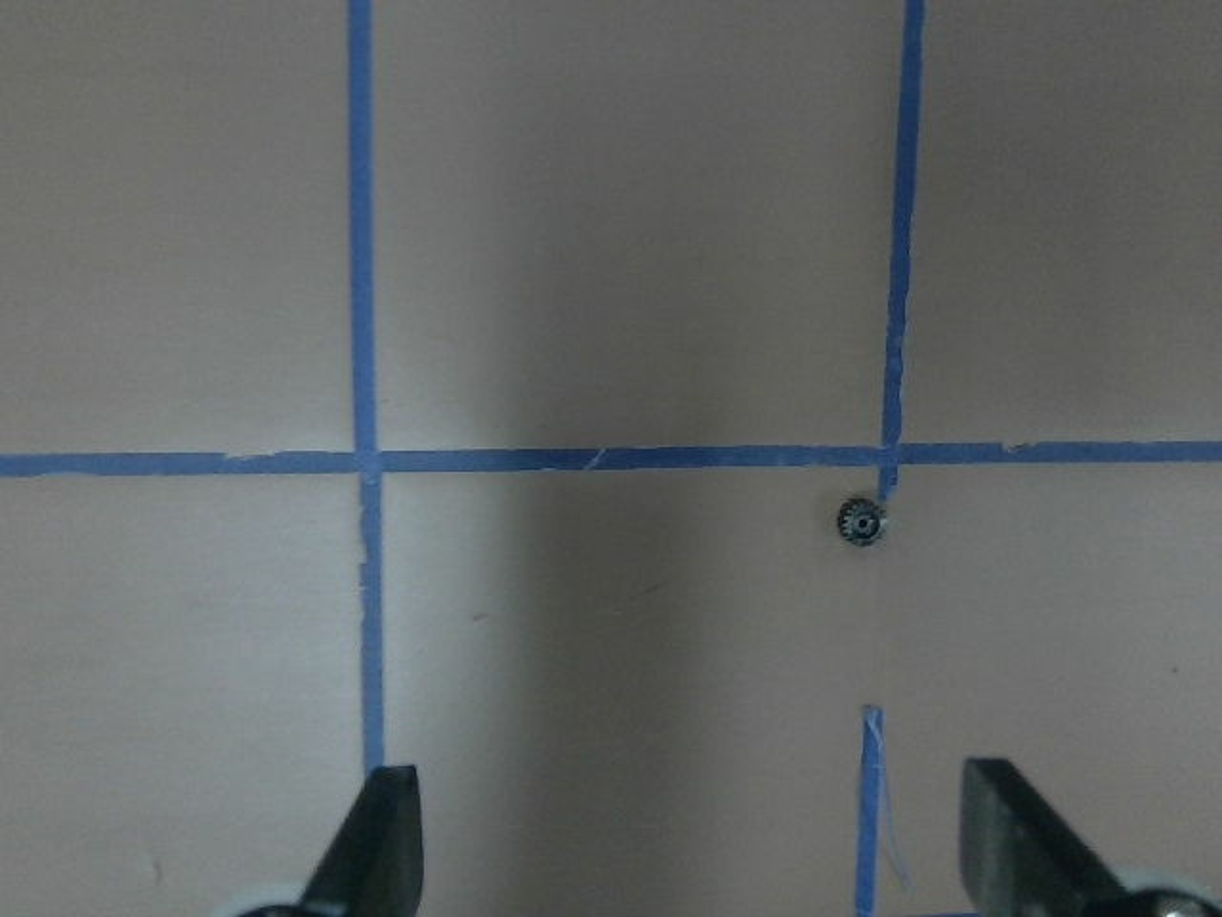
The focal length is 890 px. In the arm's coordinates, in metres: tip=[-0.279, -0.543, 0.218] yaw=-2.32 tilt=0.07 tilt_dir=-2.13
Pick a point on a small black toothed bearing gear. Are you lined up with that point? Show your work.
Small black toothed bearing gear: at (863, 516)
Spot straight below the gripper: (607, 530)
Error right in the picture ≈ 0.121 m
Error up in the picture ≈ 0.003 m
Picture right, in the arm's axes = (cos(yaw), sin(yaw)) = (cos(-2.32), sin(-2.32)) = (-0.681, -0.732)
Picture up, in the arm's axes = (-sin(yaw), cos(yaw)) = (0.732, -0.681)
Move = error right × picture right + error up × picture up = 0.121 × (-0.681, -0.732) + 0.003 × (0.732, -0.681) = (-0.080, -0.091) m
Goal = tip + move = (-0.279, -0.543) + (-0.080, -0.091) = (-0.359, -0.634) m
Distance to move = √((-0.080)² + (-0.091)²) = 0.121 m
Lined up (within 0.02 m)? 0.121 ≥ 0.02, so no
